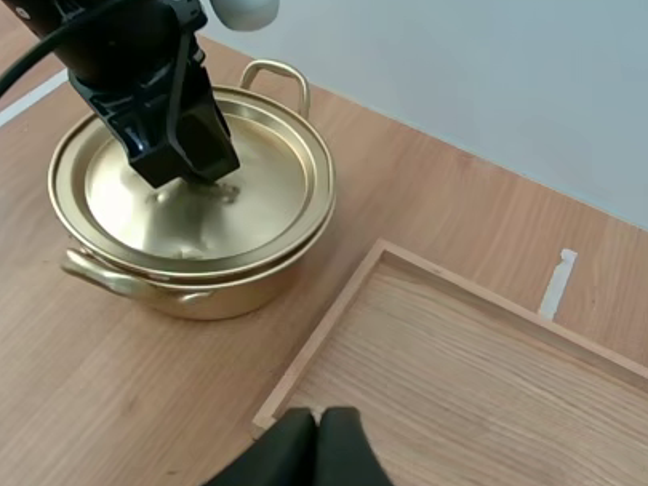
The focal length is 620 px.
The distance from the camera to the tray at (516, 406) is 14.9 inches.
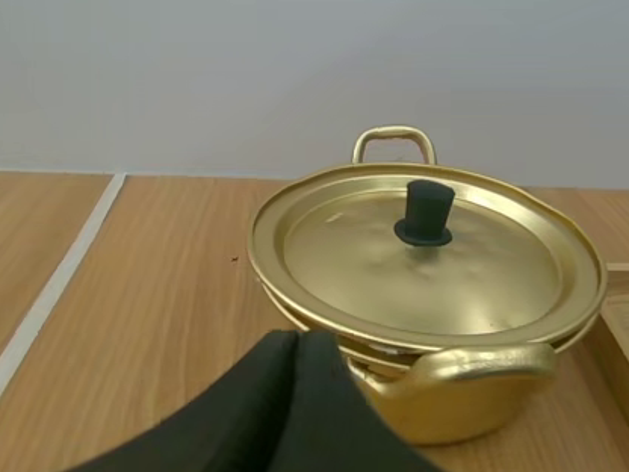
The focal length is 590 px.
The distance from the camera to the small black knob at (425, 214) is 10.5 inches.
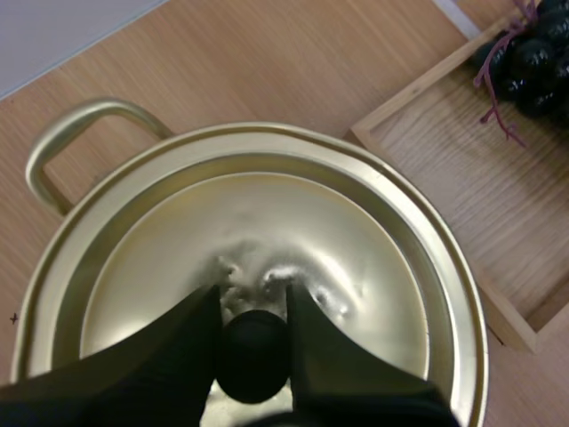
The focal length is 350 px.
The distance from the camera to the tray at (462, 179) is 8.4 inches.
